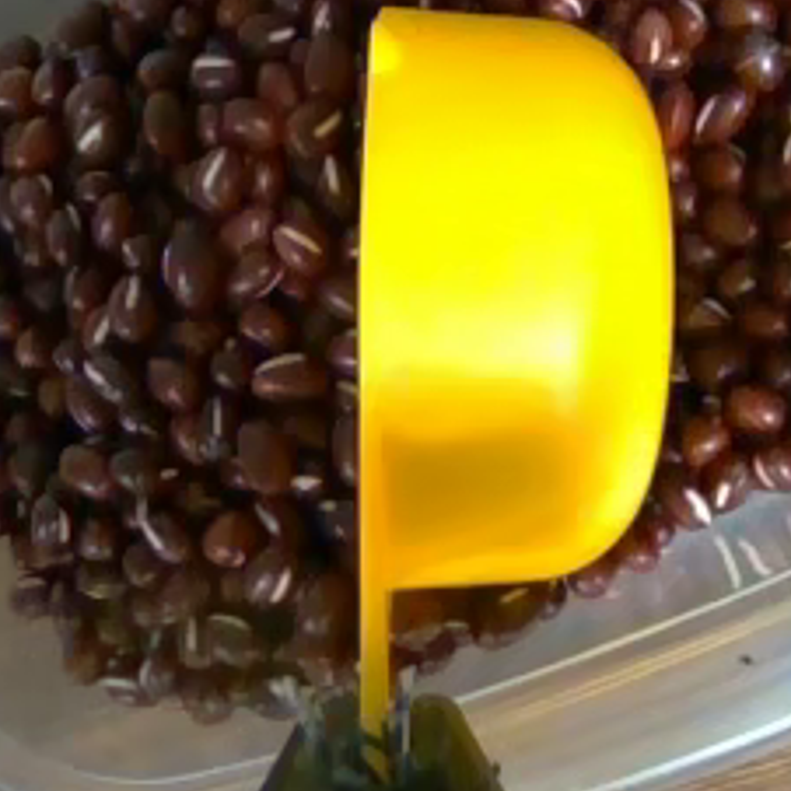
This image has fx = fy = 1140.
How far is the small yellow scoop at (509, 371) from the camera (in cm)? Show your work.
Physical span ≈ 2.7 cm
Edge pixels: (362, 371), (666, 371)
Span in the image = 666 - 362 = 304 px
Distance = focal length × physical span / span in the image = 1140 × 2.7 / 304 = 10.1 cm
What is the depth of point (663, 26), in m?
0.129
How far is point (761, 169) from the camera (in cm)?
12.9
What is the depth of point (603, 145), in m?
0.096
